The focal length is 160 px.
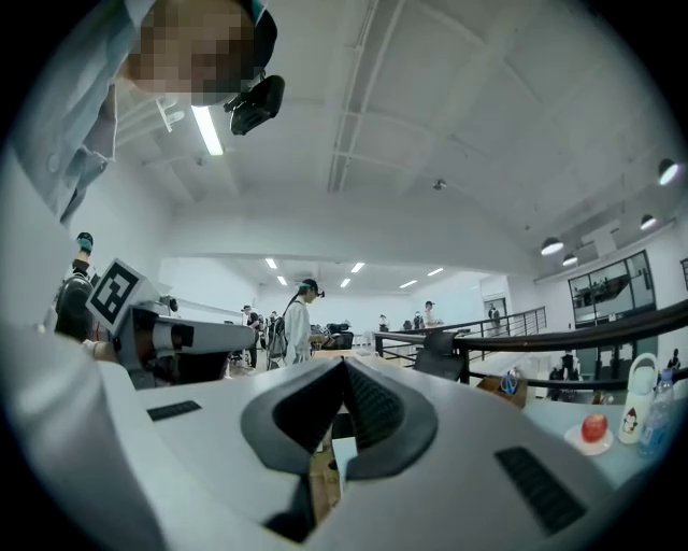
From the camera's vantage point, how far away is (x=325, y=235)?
2.524 meters

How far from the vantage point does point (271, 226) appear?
93.49 inches

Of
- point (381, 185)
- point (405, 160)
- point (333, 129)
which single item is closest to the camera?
point (333, 129)

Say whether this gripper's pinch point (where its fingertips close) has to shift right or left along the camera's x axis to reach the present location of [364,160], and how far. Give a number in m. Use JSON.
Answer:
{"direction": "right", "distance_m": 0.293}

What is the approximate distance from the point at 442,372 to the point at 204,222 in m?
3.684

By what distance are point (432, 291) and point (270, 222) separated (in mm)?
5783

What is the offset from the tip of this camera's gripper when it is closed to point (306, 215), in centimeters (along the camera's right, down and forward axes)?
(-66.4, -103.8, 241.4)

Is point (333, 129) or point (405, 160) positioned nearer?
point (333, 129)

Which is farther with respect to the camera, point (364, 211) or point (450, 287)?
point (450, 287)

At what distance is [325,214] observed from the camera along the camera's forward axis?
258.7 centimetres

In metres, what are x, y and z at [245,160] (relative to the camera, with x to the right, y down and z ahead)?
(-1.579, -1.775, 1.932)

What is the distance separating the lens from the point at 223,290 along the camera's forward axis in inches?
155.57

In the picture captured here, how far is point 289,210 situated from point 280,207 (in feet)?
0.596

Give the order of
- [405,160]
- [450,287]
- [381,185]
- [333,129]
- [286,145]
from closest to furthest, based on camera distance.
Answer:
1. [333,129]
2. [286,145]
3. [405,160]
4. [381,185]
5. [450,287]

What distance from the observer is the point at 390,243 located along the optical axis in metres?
2.752

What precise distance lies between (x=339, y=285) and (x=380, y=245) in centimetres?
311.1

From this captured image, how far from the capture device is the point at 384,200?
2871mm

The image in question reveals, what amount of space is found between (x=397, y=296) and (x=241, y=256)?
5.142 m

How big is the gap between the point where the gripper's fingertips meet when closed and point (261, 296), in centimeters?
597.8

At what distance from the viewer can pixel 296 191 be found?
2567mm

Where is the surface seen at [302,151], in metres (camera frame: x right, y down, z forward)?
(-0.656, -1.813, 1.960)

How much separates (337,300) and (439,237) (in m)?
3.699

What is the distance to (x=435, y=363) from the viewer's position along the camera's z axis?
3.109 ft

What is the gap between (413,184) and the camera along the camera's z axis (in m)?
2.746

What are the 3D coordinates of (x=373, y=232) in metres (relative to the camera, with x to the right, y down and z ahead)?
(0.452, -0.735, 2.715)

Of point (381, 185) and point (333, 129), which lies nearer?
point (333, 129)

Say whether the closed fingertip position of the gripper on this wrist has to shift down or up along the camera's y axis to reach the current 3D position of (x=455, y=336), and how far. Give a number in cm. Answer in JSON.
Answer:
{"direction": "down", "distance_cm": 32.8}
